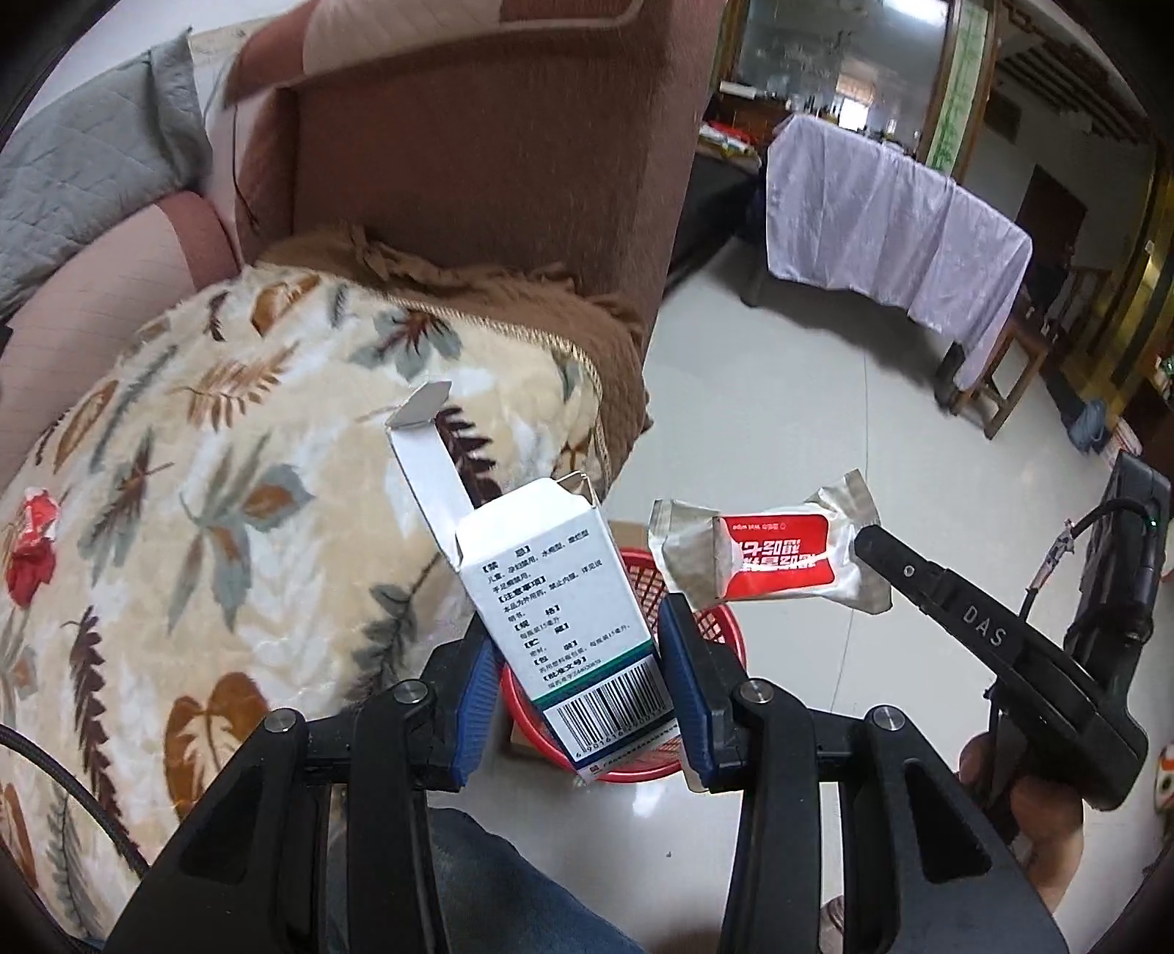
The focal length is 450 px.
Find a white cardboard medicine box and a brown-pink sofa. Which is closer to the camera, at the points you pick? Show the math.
White cardboard medicine box: pixel (558, 610), depth ~ 10.1 cm
Brown-pink sofa: pixel (478, 147), depth ~ 43.5 cm
Depths: 10.1 < 43.5
Closer to the camera: white cardboard medicine box
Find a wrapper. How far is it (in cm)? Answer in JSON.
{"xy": [778, 562], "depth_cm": 19.8}
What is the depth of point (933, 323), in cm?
114.3
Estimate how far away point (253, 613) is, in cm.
23.2
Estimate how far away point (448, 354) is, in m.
0.401
